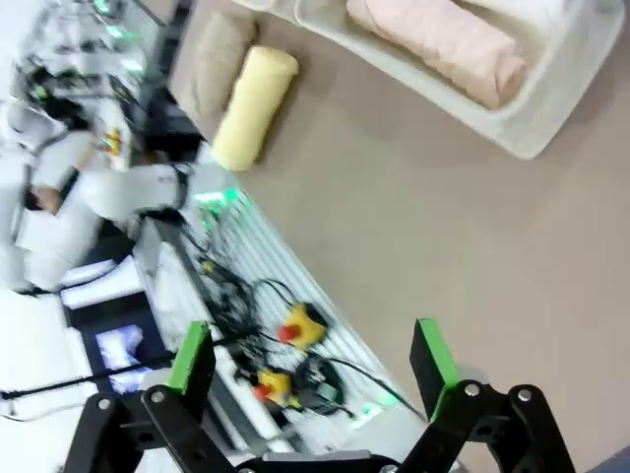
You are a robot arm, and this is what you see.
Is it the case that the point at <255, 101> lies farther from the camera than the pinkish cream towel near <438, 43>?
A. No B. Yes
B.
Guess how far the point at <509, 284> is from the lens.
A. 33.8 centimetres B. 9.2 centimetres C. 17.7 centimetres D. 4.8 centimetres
A.
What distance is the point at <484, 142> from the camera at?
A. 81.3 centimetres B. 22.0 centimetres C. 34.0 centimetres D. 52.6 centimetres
C.
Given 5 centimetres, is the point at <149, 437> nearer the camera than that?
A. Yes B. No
B.
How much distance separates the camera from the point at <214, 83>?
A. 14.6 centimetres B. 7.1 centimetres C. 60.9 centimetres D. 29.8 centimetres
C.
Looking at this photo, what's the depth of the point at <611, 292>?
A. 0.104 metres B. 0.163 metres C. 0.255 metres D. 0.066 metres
C.
